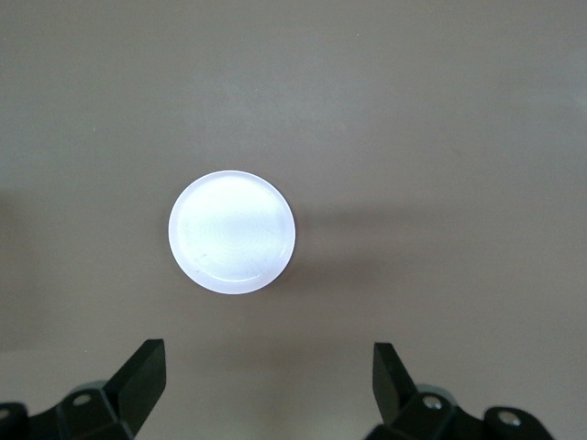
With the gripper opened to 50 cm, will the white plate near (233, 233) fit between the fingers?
Yes.
